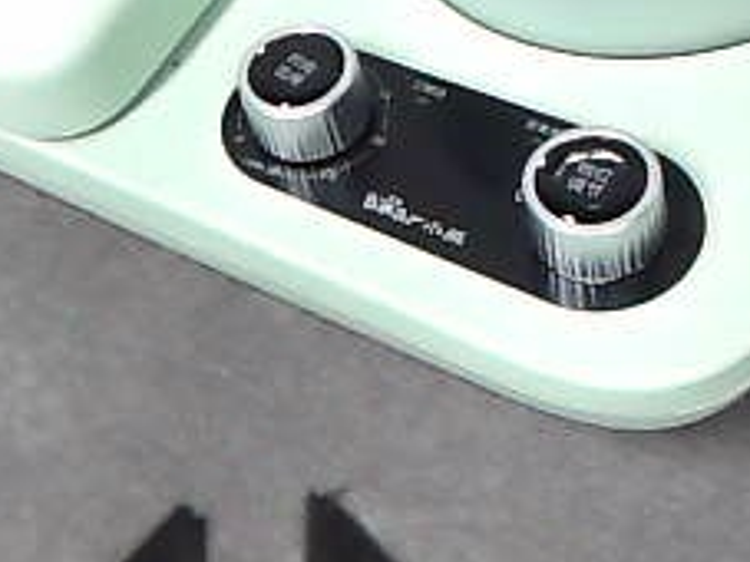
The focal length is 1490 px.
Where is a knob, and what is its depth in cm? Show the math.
Pixel: (305, 87)
Edges: (276, 34), (335, 152)
Apparent size = sqrt((335 - 276)^2 + (152 - 34)^2) = 132 px
Real size ≈ 3.6 cm
Distance from the camera = focal length * real size / apparent size = 1490 * 3.6 / 132 = 40.6 cm
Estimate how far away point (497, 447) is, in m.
0.395
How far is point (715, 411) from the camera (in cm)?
35.4
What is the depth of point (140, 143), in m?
0.416
